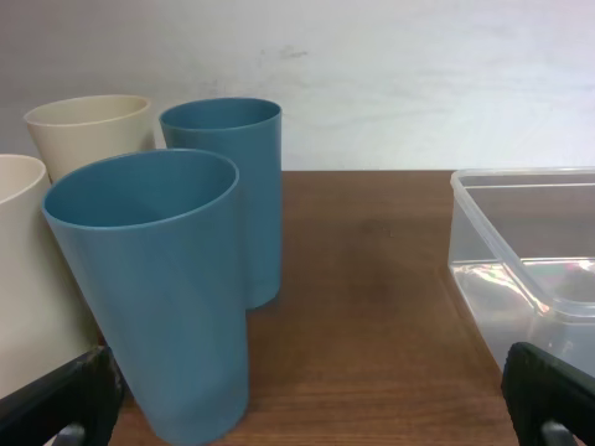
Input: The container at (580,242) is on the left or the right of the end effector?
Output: right
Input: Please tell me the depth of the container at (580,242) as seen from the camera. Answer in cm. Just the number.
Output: 40.5
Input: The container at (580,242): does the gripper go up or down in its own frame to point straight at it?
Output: down
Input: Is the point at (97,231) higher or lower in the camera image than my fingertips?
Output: higher
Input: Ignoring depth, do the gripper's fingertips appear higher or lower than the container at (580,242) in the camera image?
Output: lower
